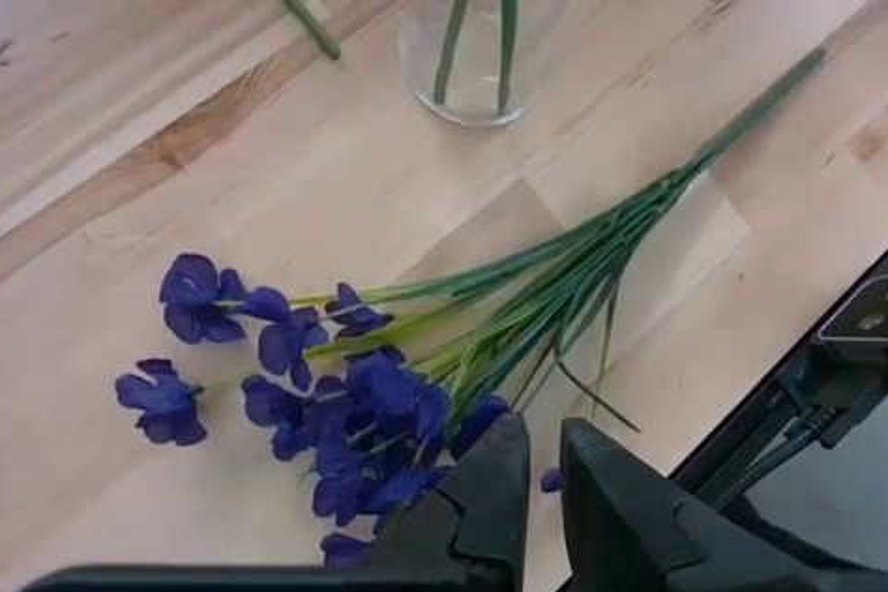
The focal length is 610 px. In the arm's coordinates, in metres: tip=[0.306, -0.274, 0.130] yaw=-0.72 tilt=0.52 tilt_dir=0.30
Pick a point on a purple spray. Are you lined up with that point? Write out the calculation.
Purple spray: pixel (360, 383)
Where the gripper would land: (453, 425)
Offset right in the picture ≈ -0.030 m
Offset up in the picture ≈ 0.013 m
Picture right, in the arm's axes = (cos(yaw), sin(yaw)) = (cos(-0.72), sin(-0.72)) = (0.752, -0.659)
Picture up, in the arm's axes = (-sin(yaw), cos(yaw)) = (0.659, 0.752)
Move = offset right × picture right + offset up × picture up = -0.030 × (0.752, -0.659) + 0.013 × (0.659, 0.752) = (-0.014, 0.030) m
Goal = tip + move = (0.306, -0.274) + (-0.014, 0.030) = (0.292, -0.244) m
Length of the move = √((-0.014)² + 0.030²) = 0.033 m
Lined up (within 0.02 m)? 0.033 ≥ 0.02, so no
